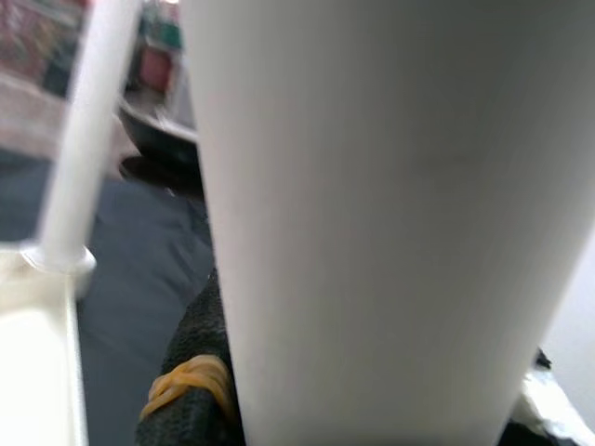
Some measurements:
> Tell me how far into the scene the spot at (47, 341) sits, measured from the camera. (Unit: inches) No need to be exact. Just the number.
11
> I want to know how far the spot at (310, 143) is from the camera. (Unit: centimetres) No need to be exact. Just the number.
5
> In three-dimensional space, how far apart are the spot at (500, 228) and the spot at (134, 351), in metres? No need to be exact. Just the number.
0.33
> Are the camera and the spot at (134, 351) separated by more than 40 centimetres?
No.
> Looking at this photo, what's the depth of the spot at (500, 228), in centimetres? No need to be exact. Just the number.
5
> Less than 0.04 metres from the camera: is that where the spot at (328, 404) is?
No.
